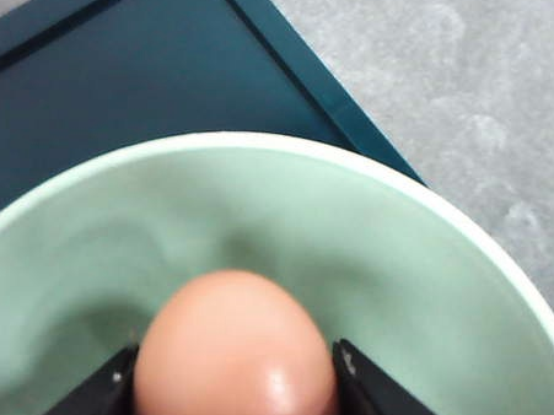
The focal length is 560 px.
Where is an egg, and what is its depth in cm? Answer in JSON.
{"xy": [235, 395], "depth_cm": 9.7}
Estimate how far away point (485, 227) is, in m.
0.174
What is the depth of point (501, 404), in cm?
12.1
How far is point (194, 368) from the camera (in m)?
0.100
